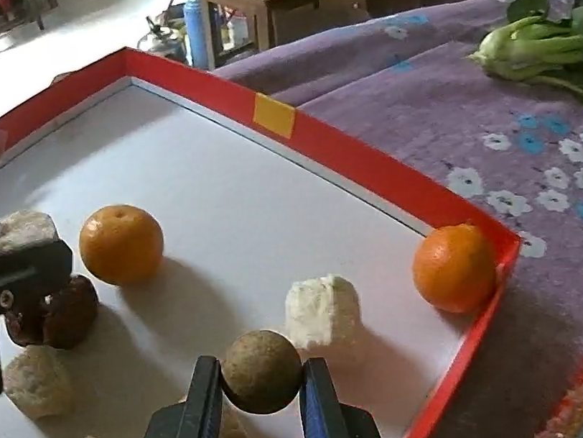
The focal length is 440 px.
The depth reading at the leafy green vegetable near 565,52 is 27 centimetres.
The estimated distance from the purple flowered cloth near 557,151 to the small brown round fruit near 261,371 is 26 centimetres.
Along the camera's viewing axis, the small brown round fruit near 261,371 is 11 centimetres out.
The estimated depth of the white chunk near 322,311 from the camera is 14 centimetres.
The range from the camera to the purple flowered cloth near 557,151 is 24 centimetres.
